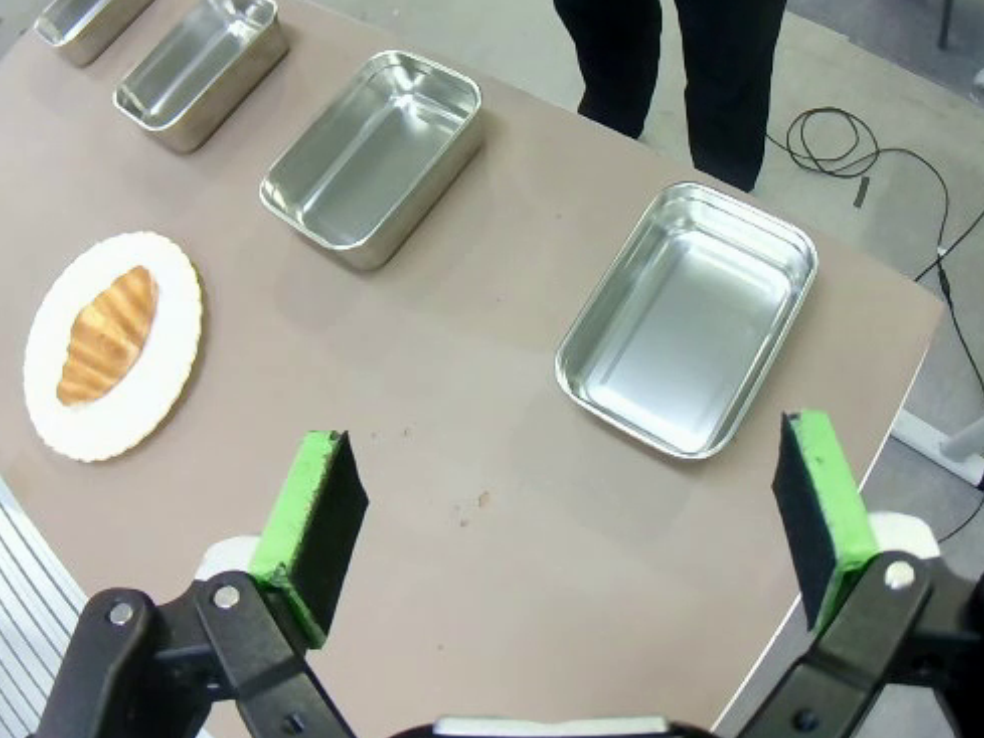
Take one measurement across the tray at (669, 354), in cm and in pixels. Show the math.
Actual size ≈ 13.3 cm
Opposite edges: (605, 276), (772, 362)
Apparent size = √((772 - 605)² + (362 - 276)²) = 188 px
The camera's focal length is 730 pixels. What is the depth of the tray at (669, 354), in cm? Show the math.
Depth = focal length × actual size / apparent size = 730 × 13.3 / 188 = 51.6 cm
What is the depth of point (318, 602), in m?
0.112
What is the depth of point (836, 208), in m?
1.527
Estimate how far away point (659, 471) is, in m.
0.487
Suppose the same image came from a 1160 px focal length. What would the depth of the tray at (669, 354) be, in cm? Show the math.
Depth = focal length × actual size / apparent size = 1160 × 13.3 / 188 = 82.1 cm
